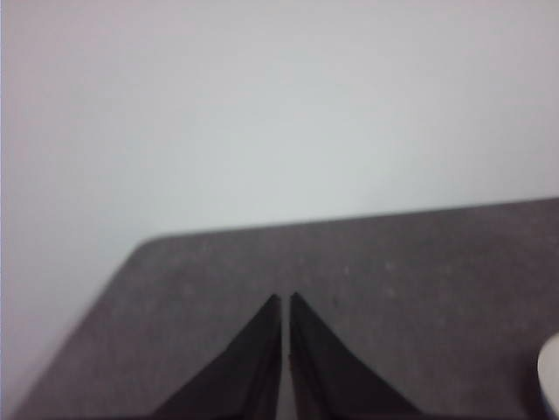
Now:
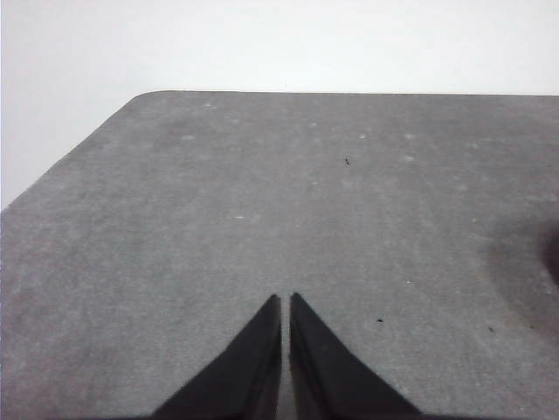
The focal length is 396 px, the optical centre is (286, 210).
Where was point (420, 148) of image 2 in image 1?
[399, 279]
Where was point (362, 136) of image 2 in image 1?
[346, 269]
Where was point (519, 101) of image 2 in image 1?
[482, 214]
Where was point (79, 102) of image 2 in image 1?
[85, 254]
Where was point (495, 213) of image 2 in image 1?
[472, 351]
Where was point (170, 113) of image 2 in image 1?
[170, 261]
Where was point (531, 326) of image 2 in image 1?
out of view
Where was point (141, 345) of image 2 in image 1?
out of view
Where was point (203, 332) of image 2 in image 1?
out of view
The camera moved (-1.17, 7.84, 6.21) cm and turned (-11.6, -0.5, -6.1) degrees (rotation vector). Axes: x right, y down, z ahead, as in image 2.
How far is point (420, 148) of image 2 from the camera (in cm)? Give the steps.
Match in image 1: (399, 279)
Lens distortion: small
Corrected for the turn = (399, 279) rotated by (11.6, 0.5, 6.1) degrees = (397, 210)
Disparity in y = 210 − 148 = 62 px
Pixels from centre = 210 − 210 = 0 px
Depth = (focal length × move down − pixels from centre × move ahead) / disparity = (396 × 7.84 − 0 × 6.21) / 62 = (3104.64 − 0) / 62 = 3104.64 / 62 = 50.1 cm
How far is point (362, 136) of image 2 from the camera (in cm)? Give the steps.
Match in image 1: (346, 269)
Lens distortion: small
Corrected for the turn = (346, 269) rotated by (11.6, 0.5, 6.1) degrees = (347, 195)
Disparity in y = 195 − 136 = 59 px
Pixels from centre = 195 − 210 = -15 px
Depth = (focal length × move down − pixels from centre × move ahead) / disparity = (396 × 7.84 − (-15) × 6.21) / 59 = (3104.64 − (-93.15)) / 59 = 3197.79 / 59 = 54.2 cm
